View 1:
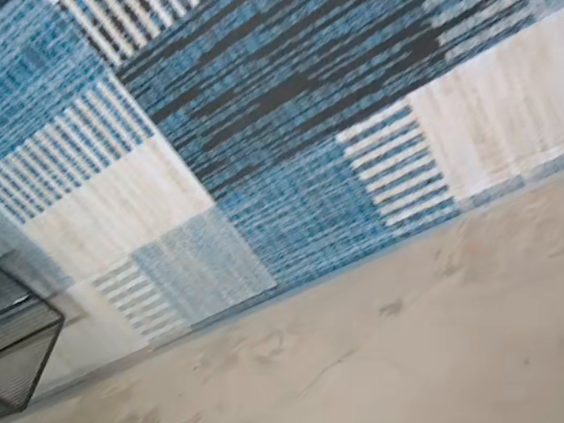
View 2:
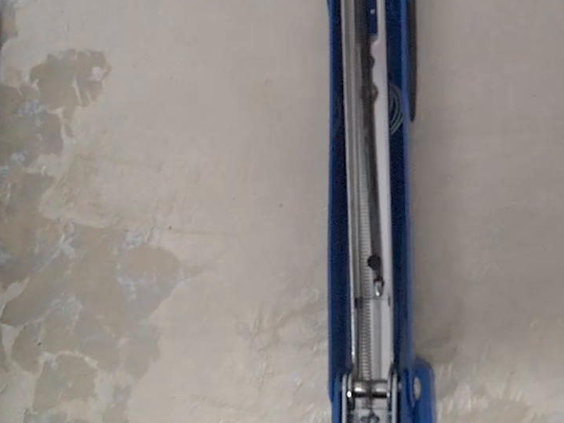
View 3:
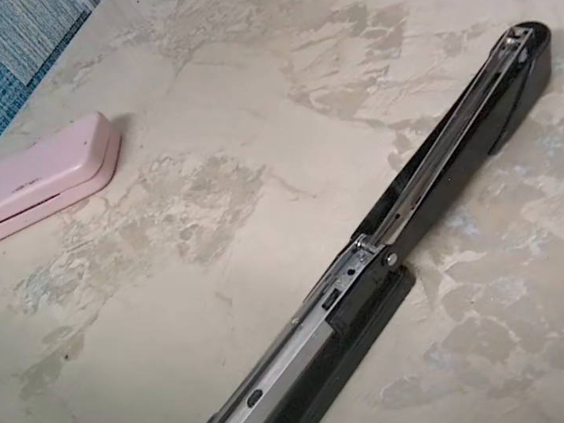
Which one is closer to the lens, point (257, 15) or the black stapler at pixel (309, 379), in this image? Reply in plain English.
The black stapler at pixel (309, 379).

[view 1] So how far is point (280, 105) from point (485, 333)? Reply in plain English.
They're about 0.250m apart.

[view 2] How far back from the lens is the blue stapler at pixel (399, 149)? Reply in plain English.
I'd estimate 0.160m.

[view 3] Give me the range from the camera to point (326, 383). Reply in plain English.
It's roughly 0.246m from the lens.

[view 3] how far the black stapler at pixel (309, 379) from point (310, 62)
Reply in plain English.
0.246m or so.

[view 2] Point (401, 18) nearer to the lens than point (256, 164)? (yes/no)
yes

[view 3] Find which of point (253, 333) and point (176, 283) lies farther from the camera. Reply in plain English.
Point (176, 283) is the more distant one.

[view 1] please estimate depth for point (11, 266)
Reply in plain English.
It's 0.648m away.

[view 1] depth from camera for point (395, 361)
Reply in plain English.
0.392m.

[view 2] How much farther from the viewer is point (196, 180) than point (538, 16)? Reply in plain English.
About 0.032m.

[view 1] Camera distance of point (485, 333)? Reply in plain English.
The depth is 0.362m.

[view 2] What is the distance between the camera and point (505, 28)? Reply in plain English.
Its depth is about 0.177m.

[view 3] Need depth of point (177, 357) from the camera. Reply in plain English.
Roughly 0.316m from the viewpoint.

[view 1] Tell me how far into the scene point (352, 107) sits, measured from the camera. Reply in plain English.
It's 0.471m away.

